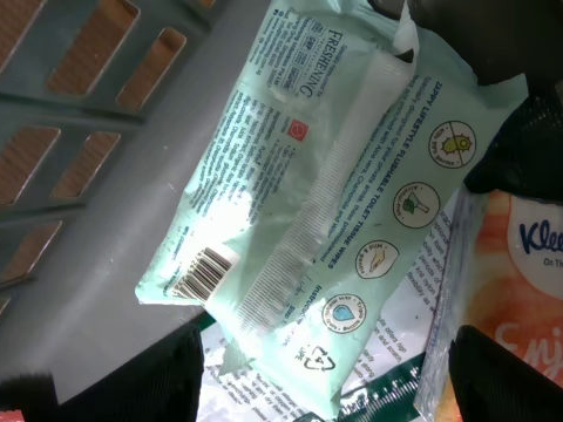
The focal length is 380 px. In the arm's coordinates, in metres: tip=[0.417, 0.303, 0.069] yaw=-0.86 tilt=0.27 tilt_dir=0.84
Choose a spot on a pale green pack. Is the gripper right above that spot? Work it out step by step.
Pale green pack: at (287, 252)
Spot straight below the gripper: (321, 316)
Offset right in the picture: about -0.010 m
Offset up in the picture: about 0.017 m
Picture right, in the arm's axes = (cos(yaw), sin(yaw)) = (cos(-0.86), sin(-0.86)) = (0.652, -0.758)
Picture up, in the arm's axes = (-sin(yaw), cos(yaw)) = (0.758, 0.652)
Move = offset right * picture right + offset up * picture up = -0.010 * (0.652, -0.758) + 0.017 * (0.758, 0.652) = (0.006, 0.019) m
Goal = tip + move = (0.417, 0.303) + (0.006, 0.019) = (0.423, 0.322) m
Length of the move = sqrt(0.006^2 + 0.019^2) = 0.01992 m
Lined up (within 0.02 m)? 0.01992 < 0.02, so yes
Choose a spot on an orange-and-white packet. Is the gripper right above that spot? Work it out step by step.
Orange-and-white packet: at (545, 265)
Spot straight below the gripper: (321, 316)
Offset right in the picture: about 0.061 m
Offset up in the picture: about 0.017 m
Picture right, in the arm's axes = (cos(yaw), sin(yaw)) = (cos(-0.86), sin(-0.86)) = (0.652, -0.758)
Picture up, in the arm's axes = (-sin(yaw), cos(yaw)) = (0.758, 0.652)
Move = offset right * picture right + offset up * picture up = 0.061 * (0.652, -0.758) + 0.017 * (0.758, 0.652) = (0.053, -0.035) m
Goal = tip + move = (0.417, 0.303) + (0.053, -0.035) = (0.470, 0.268) m
Length of the move = sqrt(0.053^2 + (-0.035)^2) = 0.064 m
Lined up (within 0.02 m)? 0.064 >= 0.02, so no
